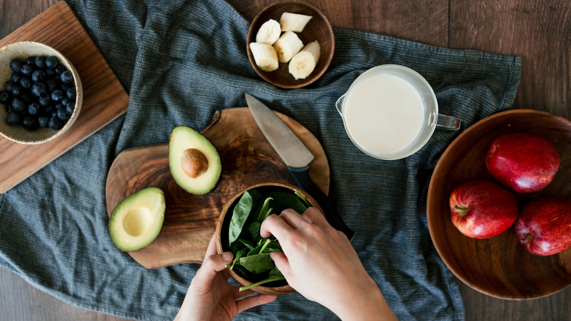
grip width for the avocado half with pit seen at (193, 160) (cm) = 6.3
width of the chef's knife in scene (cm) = 3.3
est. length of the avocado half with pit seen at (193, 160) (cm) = 9.1
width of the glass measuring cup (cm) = 11.4
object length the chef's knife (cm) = 23.3
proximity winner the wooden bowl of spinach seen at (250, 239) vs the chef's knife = wooden bowl of spinach
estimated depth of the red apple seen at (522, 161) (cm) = 48.6
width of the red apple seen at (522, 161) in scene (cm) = 8.9
